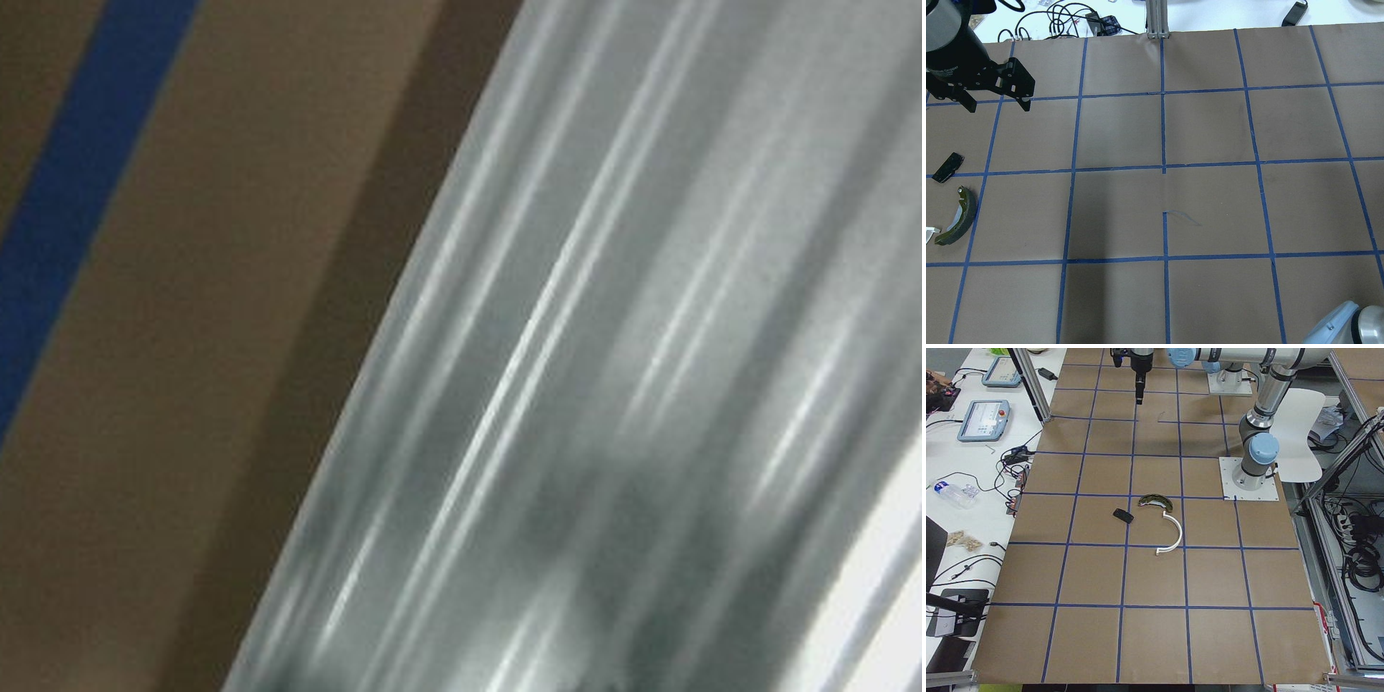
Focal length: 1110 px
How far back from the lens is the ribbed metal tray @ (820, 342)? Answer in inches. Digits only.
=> 5.6
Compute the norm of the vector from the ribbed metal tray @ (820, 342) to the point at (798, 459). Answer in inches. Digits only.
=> 0.6
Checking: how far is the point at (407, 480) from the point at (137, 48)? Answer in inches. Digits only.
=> 2.5
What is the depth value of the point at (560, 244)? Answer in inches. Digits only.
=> 5.6
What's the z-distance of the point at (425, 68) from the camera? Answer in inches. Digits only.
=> 5.5
